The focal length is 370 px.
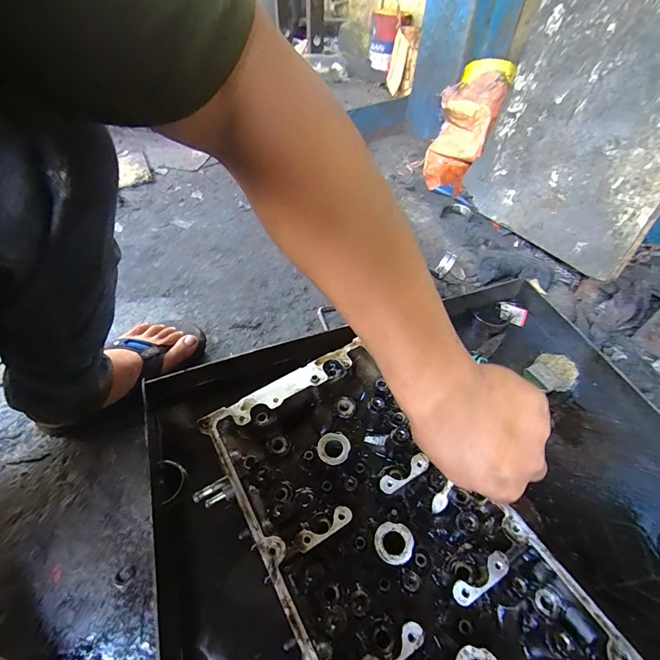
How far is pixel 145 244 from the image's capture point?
83.8 cm

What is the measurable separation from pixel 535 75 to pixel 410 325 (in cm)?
91.6

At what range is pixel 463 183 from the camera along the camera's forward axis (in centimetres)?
103.2

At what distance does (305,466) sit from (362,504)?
7.7 cm

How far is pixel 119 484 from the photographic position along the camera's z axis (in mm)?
482

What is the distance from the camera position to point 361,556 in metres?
0.364

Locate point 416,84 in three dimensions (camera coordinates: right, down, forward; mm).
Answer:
(259, -738, 1140)

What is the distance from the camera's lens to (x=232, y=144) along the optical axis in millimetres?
221

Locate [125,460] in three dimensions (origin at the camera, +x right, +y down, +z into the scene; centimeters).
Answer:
(-28.6, 18.2, 50.4)

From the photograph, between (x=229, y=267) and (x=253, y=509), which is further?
(x=229, y=267)

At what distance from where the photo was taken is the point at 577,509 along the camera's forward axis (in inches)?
18.54

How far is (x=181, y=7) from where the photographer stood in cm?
17.2

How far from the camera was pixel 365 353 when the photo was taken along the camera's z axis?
481mm

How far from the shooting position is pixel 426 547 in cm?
36.9

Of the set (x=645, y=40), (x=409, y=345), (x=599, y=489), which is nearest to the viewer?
(x=409, y=345)

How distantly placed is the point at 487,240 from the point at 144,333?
0.748m

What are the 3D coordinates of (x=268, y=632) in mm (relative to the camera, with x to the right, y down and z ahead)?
(-126, 624, 736)

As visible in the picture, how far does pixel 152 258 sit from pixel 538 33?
3.199ft

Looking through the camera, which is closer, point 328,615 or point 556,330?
point 328,615

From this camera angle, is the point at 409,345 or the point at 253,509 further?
the point at 253,509

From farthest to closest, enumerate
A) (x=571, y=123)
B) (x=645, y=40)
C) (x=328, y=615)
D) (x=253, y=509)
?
1. (x=571, y=123)
2. (x=645, y=40)
3. (x=253, y=509)
4. (x=328, y=615)

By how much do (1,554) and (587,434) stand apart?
0.800 meters

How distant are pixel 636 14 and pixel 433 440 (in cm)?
87.5
